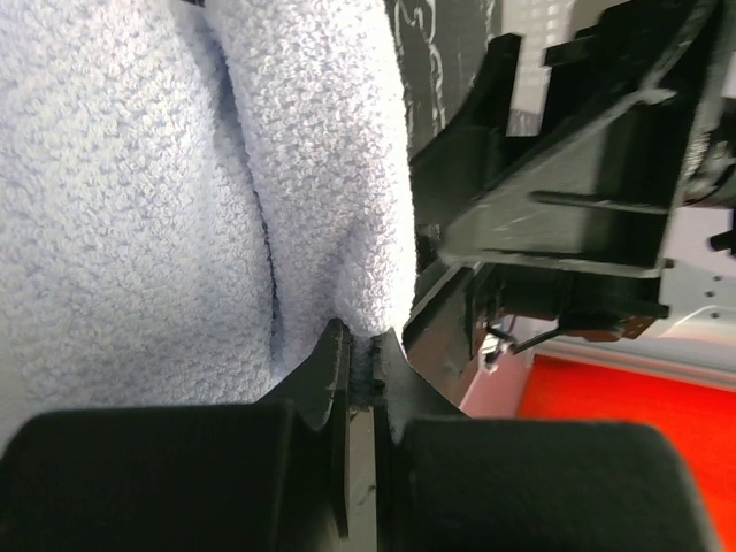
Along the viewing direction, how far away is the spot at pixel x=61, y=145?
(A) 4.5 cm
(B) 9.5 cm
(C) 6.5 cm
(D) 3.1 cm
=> (B)
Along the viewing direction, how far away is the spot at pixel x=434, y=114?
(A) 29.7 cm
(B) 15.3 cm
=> (A)
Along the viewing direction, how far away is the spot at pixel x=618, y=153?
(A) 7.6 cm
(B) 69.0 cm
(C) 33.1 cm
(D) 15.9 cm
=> (D)
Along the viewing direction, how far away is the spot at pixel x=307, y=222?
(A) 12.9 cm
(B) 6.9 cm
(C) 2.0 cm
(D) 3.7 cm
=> (A)
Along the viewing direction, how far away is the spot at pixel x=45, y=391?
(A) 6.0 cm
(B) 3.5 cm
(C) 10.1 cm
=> (C)
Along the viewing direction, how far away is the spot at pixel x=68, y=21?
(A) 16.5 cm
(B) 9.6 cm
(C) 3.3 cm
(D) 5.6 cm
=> (B)
